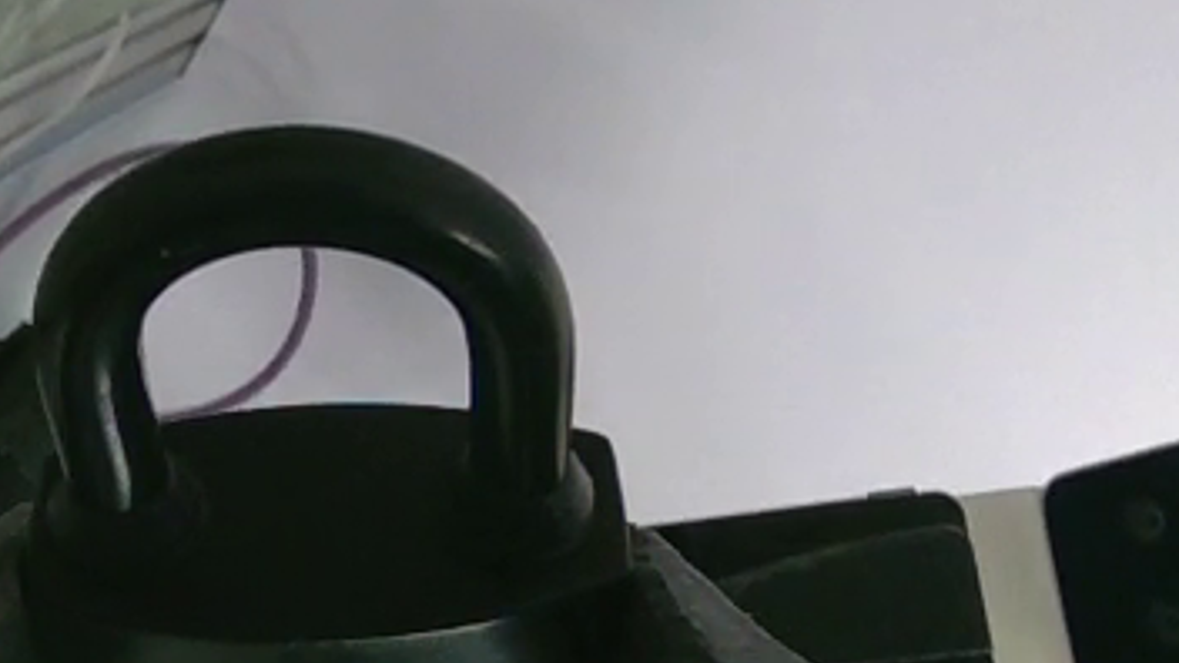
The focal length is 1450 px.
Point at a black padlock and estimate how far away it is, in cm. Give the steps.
Position in the image: (326, 574)
Edges: (41, 503), (621, 503)
Size in the image = 621 - 41 = 580 px
Real size: about 5.0 cm
Depth = focal length * real size / size in the image = 1450 * 5.0 / 580 = 12.5 cm
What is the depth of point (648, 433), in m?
0.73
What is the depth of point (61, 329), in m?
0.11
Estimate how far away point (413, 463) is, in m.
0.13
